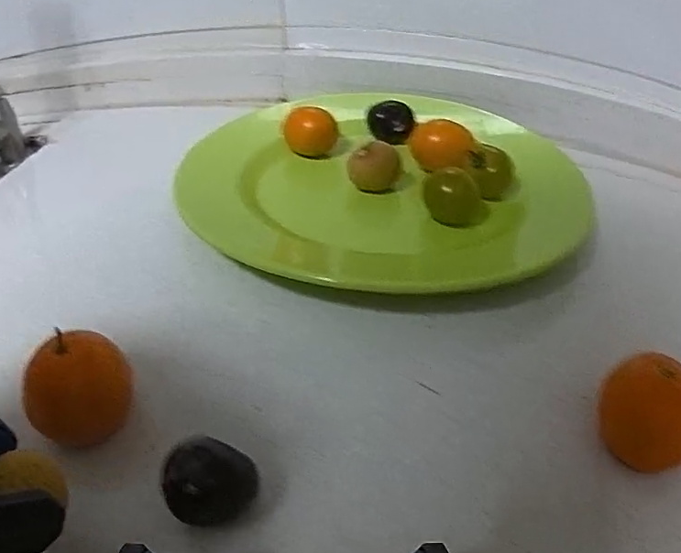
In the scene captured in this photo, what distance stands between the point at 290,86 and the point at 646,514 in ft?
1.189

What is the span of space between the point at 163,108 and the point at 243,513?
371mm

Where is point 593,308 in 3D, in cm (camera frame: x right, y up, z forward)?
(11.2, -0.9, 23.3)

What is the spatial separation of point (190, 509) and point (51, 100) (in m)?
0.461

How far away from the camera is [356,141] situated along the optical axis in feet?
1.143

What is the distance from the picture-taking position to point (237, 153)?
0.320 meters

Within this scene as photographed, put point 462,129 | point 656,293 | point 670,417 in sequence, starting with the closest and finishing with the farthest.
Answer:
point 670,417 → point 656,293 → point 462,129

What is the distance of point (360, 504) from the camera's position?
15.9 centimetres

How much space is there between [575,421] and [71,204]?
0.960 ft

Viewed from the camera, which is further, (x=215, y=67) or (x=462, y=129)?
(x=215, y=67)

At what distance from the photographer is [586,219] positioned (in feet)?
0.836

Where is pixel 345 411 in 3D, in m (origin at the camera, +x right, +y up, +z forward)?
(0.002, -0.045, 0.188)

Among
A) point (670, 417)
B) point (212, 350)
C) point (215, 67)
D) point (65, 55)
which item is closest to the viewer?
point (670, 417)

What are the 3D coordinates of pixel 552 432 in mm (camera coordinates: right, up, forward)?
(74, -50, 180)

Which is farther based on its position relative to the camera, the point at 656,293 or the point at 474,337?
the point at 656,293

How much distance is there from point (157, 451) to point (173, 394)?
0.025 m

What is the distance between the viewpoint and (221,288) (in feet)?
0.793

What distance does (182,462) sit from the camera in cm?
14.6

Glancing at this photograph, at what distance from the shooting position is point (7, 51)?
0.458 m

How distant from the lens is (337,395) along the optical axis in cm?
19.4

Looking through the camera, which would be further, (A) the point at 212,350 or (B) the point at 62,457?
(A) the point at 212,350

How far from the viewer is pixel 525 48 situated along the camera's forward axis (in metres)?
0.358

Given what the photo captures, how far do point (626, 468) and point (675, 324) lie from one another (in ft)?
0.303
